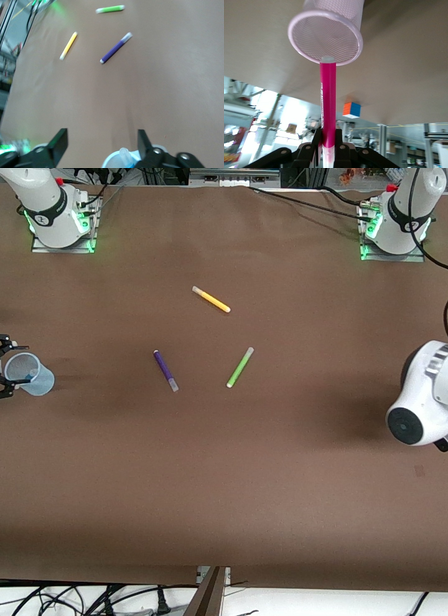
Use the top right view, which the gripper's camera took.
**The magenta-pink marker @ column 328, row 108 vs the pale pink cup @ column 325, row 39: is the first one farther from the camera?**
nope

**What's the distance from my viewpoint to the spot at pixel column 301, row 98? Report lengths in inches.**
26.7 in

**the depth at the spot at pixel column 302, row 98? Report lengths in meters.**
0.677 m

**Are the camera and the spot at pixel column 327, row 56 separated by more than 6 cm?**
yep

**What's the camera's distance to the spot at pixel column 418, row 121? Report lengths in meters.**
0.770 m

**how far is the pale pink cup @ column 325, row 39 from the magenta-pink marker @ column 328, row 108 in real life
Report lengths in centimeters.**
11.2 cm

